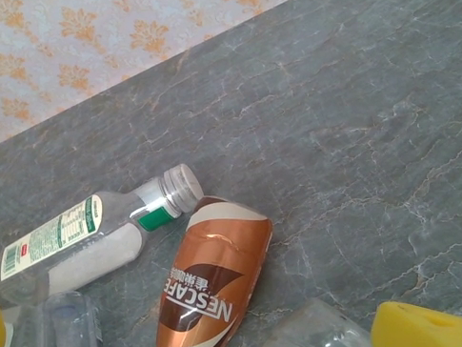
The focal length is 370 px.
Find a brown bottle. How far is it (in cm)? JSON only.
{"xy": [207, 306], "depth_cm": 23.2}
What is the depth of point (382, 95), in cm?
30.1
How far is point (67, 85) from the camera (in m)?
0.58
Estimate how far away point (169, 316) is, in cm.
24.1
